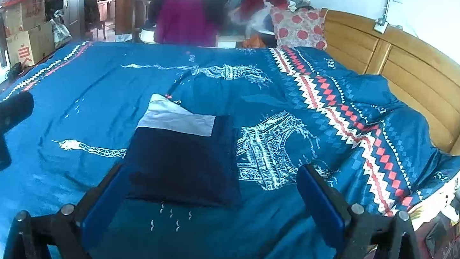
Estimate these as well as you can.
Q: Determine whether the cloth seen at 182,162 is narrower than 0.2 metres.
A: Nope
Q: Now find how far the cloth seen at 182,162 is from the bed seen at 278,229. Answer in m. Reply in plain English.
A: I'd say 0.263 metres.
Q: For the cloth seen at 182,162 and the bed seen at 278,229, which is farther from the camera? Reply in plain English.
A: The cloth is more distant.
